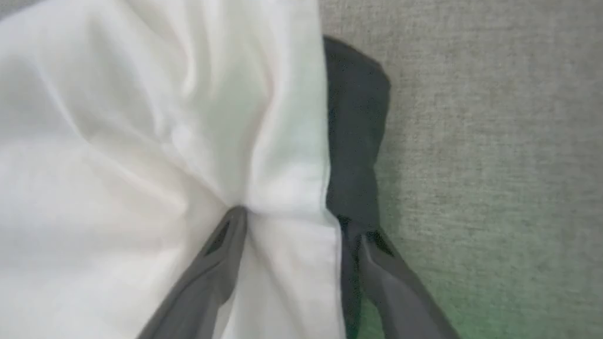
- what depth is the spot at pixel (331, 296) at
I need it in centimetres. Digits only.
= 9.0
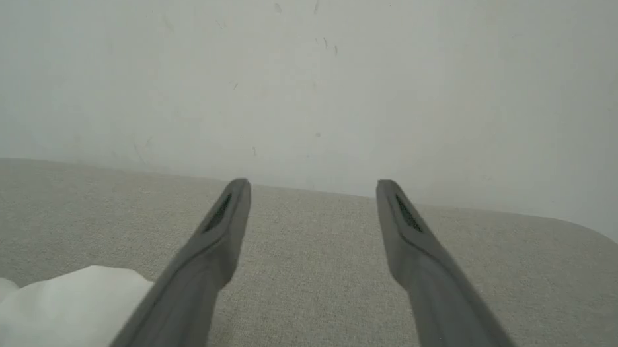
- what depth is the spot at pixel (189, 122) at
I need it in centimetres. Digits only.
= 63.7
